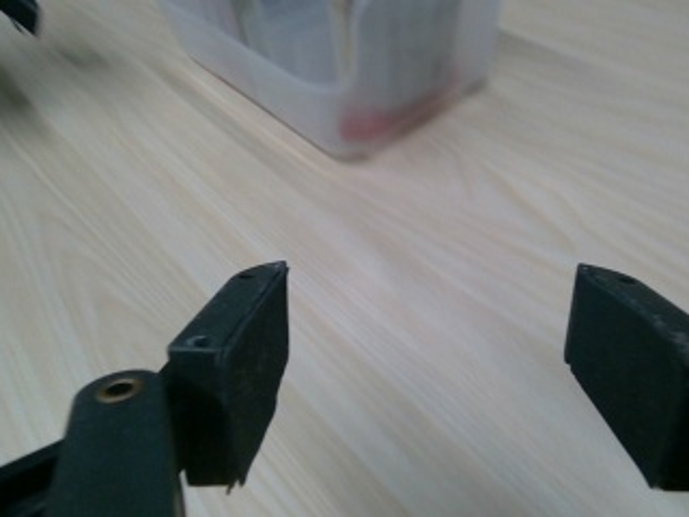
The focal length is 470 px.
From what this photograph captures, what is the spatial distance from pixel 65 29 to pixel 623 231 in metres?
0.49

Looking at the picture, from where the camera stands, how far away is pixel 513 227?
8.73 inches

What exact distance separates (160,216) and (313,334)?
4.67 inches

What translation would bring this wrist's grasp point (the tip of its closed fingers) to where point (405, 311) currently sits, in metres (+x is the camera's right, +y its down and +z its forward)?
(0.009, 0.016, 0.090)

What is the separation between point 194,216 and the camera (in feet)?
0.84

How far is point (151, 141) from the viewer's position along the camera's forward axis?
0.31 m

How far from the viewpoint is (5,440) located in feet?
0.63

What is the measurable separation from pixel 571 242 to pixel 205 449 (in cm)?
19.1

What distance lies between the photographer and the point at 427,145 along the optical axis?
0.27 meters

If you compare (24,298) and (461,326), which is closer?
(461,326)

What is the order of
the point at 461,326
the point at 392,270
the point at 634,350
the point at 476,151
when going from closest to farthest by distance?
the point at 634,350 < the point at 461,326 < the point at 392,270 < the point at 476,151

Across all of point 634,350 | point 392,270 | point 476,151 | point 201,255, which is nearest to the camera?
point 634,350

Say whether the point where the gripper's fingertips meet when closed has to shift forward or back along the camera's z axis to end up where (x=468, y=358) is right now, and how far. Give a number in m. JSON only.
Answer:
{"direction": "forward", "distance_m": 0.072}

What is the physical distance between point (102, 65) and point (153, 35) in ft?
0.18

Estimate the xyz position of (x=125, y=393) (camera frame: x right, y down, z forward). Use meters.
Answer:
(-0.031, 0.019, 0.068)

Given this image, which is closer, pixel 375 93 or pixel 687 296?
pixel 687 296

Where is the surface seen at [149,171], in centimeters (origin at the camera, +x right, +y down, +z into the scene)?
(-11.5, -5.2, 28.9)

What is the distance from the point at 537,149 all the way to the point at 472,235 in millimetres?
75

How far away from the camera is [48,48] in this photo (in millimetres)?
421

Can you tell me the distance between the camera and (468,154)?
0.850ft

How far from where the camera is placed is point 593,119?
0.26 m

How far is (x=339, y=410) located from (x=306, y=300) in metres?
0.05

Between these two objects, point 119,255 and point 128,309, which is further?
point 119,255

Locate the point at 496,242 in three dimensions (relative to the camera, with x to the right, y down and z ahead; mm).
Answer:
(72, -8, 217)

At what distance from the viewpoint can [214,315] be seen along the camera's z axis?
0.256ft

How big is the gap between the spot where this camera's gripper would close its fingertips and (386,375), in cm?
8.3

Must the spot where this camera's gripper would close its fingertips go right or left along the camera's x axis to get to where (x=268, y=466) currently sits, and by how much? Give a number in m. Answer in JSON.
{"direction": "left", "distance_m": 0.045}
